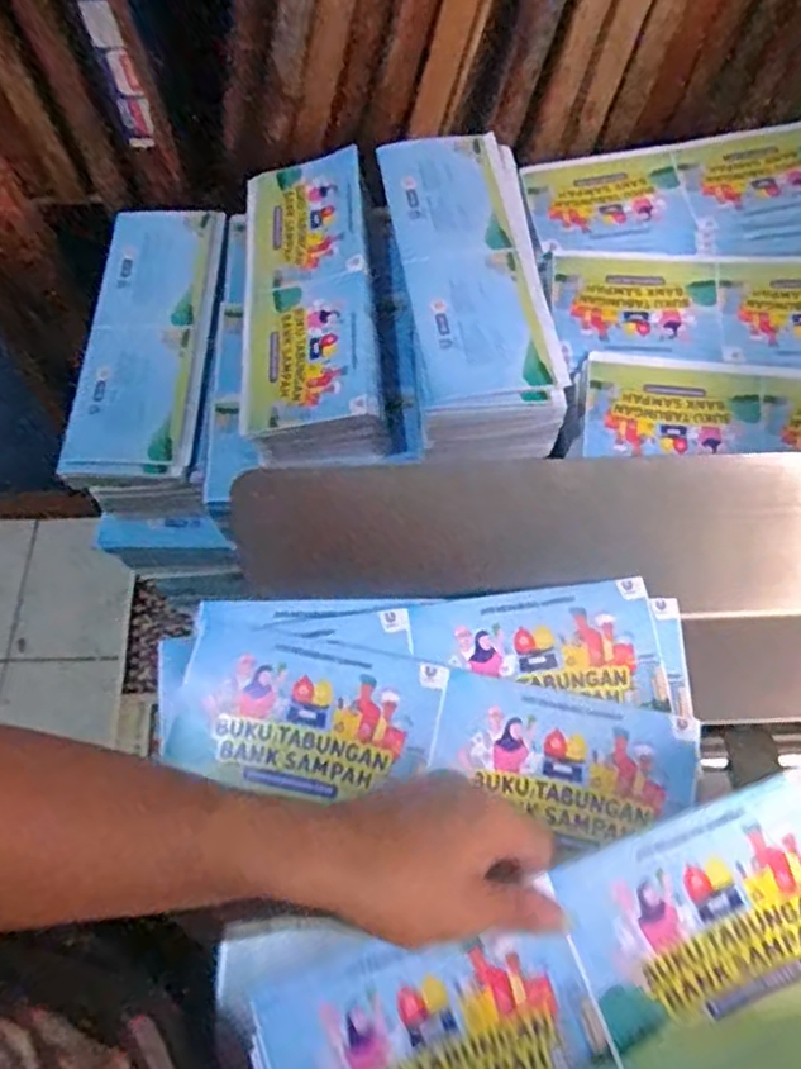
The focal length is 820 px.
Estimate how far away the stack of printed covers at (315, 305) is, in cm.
75.5
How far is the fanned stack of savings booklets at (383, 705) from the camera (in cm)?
49.8
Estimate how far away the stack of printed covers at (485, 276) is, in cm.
72.9
